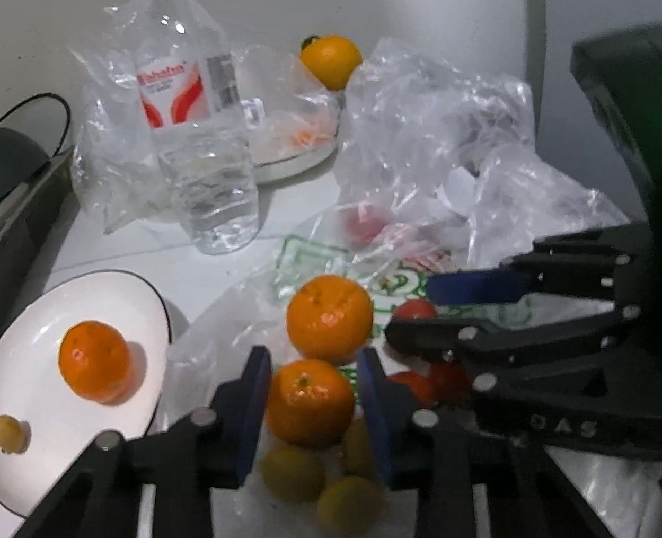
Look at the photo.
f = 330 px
Seen from the camera, of the spot at (460, 55) and the spot at (433, 428) the further one is the spot at (460, 55).
The scene depth at the spot at (269, 2) is 39 cm.
Depth-wise, the spot at (210, 211) exceeds the spot at (403, 346) by 8 cm.
The spot at (428, 236) is at a depth of 19 cm.
The vector from the spot at (293, 387) to the spot at (428, 236) has a length of 12 cm.
From the lens, the spot at (293, 387) is about 12 cm away.
